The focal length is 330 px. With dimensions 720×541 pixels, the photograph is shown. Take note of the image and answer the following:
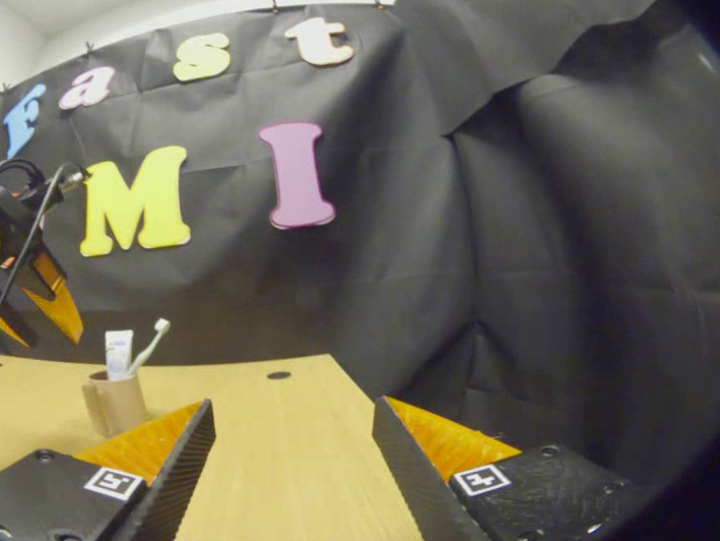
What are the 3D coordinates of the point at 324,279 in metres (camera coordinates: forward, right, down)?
(0.849, -0.092, 0.026)

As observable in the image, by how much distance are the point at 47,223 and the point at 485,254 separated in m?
1.352

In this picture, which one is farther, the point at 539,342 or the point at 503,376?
the point at 503,376

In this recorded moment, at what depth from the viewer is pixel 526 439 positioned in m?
0.615

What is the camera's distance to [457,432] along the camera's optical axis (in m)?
0.111

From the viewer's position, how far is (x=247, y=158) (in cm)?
82.2

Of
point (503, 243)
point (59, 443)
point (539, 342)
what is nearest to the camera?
point (59, 443)

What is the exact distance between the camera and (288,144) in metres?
0.815

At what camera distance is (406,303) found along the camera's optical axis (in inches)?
33.65

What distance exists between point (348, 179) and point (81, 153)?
0.937 metres

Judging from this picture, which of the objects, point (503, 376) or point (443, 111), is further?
point (443, 111)

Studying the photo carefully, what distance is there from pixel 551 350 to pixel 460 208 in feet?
1.576

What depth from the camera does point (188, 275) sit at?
773 millimetres

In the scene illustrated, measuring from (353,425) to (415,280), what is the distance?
502 mm

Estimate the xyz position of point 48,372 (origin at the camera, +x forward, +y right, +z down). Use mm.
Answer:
(540, -827, 344)

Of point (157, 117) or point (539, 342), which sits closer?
point (539, 342)

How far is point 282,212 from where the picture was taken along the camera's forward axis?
808 millimetres

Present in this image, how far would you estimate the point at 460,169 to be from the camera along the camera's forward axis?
2.823ft

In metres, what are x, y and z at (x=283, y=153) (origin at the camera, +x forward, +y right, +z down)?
(0.812, -0.196, -0.361)

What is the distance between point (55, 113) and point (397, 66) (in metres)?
1.368

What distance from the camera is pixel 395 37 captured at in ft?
3.017

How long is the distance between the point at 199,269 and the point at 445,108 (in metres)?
0.878

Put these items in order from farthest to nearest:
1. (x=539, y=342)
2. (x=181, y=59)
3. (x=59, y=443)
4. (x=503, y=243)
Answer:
(x=181, y=59), (x=503, y=243), (x=539, y=342), (x=59, y=443)
